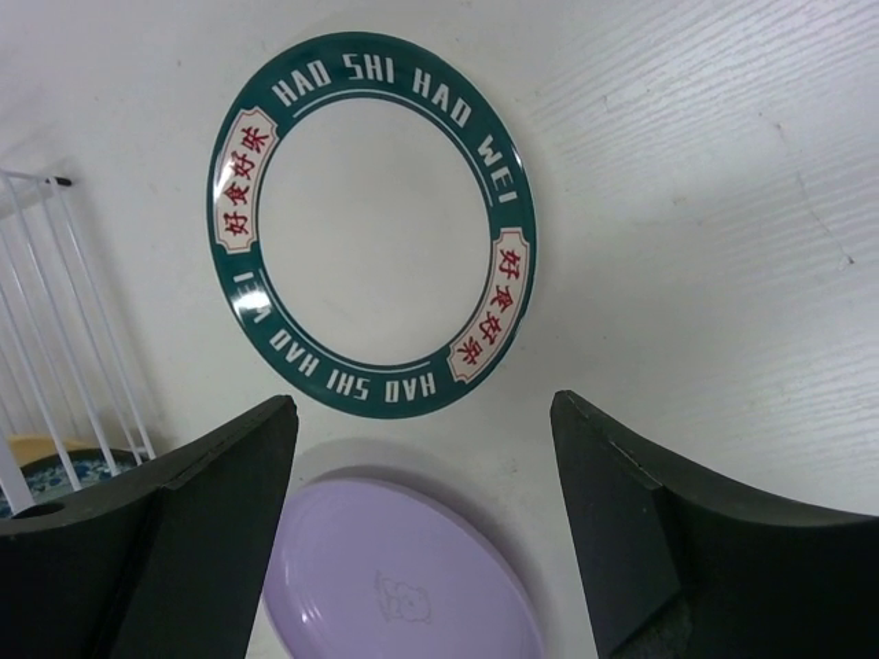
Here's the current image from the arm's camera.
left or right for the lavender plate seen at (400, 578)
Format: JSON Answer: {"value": "left"}
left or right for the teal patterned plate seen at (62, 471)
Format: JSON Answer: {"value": "left"}
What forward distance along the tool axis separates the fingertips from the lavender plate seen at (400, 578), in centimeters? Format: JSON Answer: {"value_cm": 1.9}
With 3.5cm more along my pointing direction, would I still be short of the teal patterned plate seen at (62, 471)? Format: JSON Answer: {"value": true}
